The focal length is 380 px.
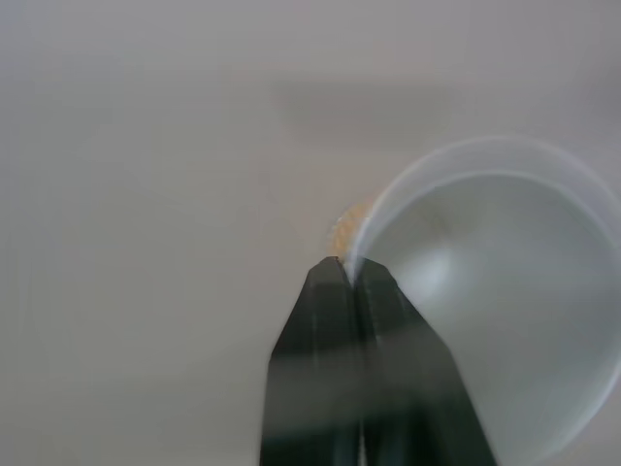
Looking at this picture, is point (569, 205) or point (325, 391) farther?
point (569, 205)

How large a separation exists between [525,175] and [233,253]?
111mm

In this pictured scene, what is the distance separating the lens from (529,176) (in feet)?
0.295

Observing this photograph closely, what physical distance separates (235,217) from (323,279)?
0.089m

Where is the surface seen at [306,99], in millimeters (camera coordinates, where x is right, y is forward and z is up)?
(0, 163, 57)

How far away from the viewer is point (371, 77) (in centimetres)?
16.9

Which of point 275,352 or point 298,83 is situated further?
point 298,83

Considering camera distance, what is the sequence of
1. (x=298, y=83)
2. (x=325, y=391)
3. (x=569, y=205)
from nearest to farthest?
(x=325, y=391)
(x=569, y=205)
(x=298, y=83)

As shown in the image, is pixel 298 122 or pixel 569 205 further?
pixel 298 122

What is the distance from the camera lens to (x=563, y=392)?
0.099 meters

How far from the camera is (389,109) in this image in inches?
6.82

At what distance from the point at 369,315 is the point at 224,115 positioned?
113mm

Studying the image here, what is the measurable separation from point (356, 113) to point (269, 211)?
5.8cm

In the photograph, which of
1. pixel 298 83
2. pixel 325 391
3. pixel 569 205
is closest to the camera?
pixel 325 391

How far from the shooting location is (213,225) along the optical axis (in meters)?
0.157

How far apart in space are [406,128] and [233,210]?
0.087 m

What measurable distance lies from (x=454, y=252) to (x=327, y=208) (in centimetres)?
5.7

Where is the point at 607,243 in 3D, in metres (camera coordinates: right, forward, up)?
(0.078, 0.097, -0.003)

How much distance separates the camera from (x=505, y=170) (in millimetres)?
88

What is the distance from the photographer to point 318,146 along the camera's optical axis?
16.6cm

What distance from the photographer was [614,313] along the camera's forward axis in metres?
0.095

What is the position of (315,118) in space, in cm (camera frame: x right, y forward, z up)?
(0.4, 16.5, 4.9)

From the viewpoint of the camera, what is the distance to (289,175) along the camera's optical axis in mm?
164
